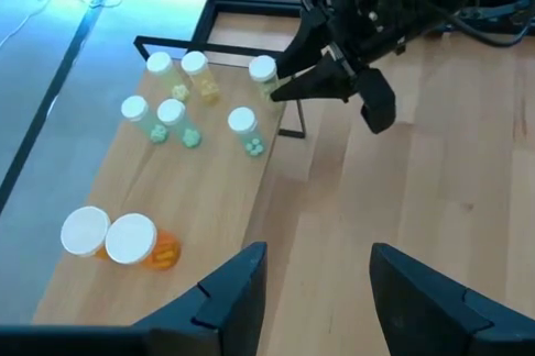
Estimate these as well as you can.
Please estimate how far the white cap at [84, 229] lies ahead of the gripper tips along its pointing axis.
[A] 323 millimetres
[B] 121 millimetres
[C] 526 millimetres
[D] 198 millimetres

[D]

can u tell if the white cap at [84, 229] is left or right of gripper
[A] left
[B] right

[A]

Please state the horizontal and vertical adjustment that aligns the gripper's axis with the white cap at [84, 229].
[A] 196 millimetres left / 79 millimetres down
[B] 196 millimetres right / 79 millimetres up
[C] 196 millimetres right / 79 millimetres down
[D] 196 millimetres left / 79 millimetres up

[A]

